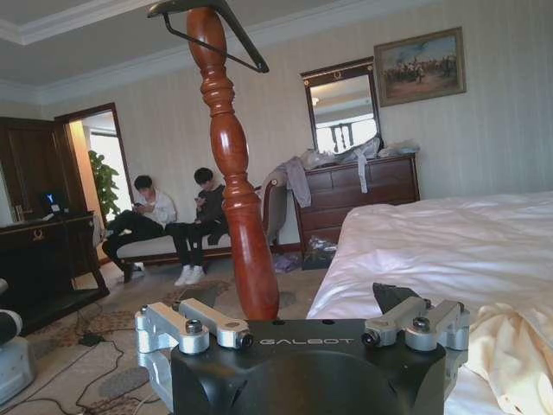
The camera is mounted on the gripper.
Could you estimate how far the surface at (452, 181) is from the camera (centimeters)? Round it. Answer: 345cm
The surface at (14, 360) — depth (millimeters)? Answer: 1696mm
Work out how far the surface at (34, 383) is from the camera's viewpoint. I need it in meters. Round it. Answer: 1.78m
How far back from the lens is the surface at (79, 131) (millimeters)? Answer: 4711mm
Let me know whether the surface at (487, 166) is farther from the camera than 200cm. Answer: Yes
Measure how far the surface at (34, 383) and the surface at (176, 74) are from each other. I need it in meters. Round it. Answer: 3.37m
